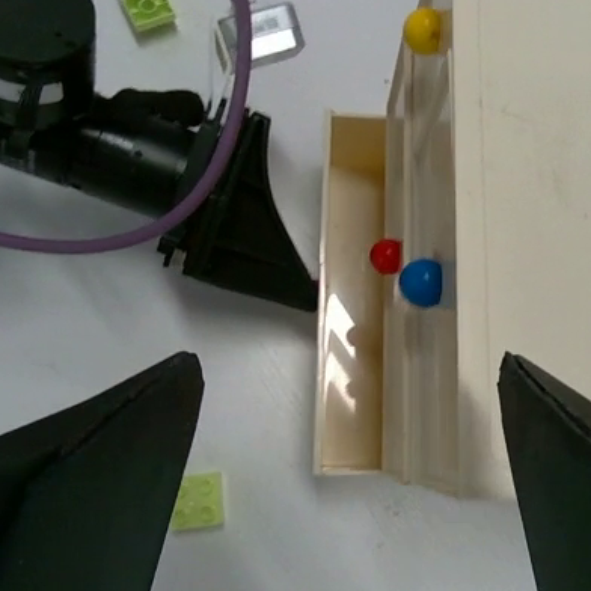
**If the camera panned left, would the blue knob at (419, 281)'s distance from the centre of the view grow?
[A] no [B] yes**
B

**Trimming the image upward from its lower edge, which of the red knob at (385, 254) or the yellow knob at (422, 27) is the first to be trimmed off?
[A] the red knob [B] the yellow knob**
A

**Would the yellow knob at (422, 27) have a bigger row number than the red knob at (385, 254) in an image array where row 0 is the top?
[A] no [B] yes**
A

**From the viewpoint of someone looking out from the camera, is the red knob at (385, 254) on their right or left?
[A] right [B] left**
A

